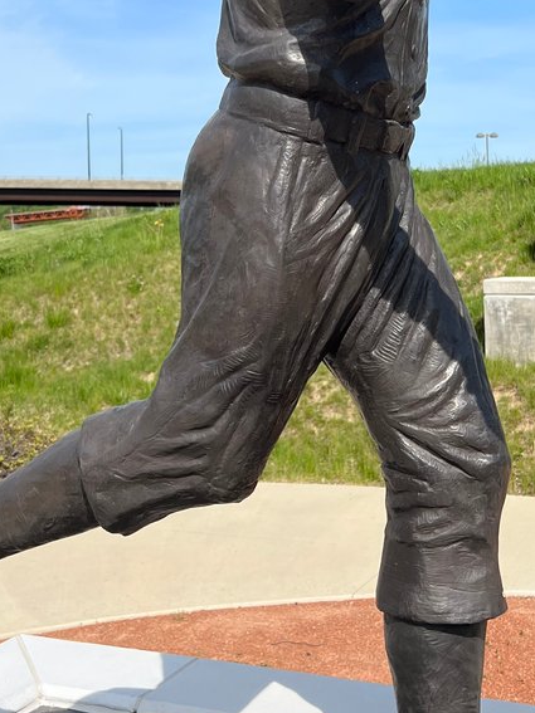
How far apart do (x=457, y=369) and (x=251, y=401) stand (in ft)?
1.44

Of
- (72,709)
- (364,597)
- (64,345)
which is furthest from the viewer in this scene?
(64,345)

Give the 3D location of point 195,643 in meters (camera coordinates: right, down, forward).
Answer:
(-0.29, 1.17, 4.94)

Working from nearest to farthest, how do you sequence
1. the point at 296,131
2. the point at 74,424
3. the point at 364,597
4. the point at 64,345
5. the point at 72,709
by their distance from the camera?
the point at 296,131 → the point at 72,709 → the point at 364,597 → the point at 74,424 → the point at 64,345

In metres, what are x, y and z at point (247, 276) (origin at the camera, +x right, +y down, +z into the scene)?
(-0.04, -0.16, 2.27)

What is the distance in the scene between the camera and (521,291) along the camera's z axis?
9.17 metres

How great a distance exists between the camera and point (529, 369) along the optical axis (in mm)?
9095

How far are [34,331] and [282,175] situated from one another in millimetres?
10805

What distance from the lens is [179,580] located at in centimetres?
592

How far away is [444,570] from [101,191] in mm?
34201

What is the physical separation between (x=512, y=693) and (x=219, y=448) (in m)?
2.43

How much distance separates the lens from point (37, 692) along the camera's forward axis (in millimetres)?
3651

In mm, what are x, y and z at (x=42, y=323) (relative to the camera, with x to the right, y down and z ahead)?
(-2510, -377, 12937)

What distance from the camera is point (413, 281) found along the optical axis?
7.92 feet

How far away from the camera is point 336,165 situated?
2.26 meters

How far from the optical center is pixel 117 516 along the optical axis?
2510mm

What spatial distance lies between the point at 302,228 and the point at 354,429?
7094 mm

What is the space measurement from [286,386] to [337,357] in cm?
15

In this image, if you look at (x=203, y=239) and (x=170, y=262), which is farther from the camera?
(x=170, y=262)

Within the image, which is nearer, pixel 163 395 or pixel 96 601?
pixel 163 395

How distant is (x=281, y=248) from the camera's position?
224 centimetres

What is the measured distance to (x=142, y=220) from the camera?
1671 cm

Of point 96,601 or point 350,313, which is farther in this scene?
point 96,601
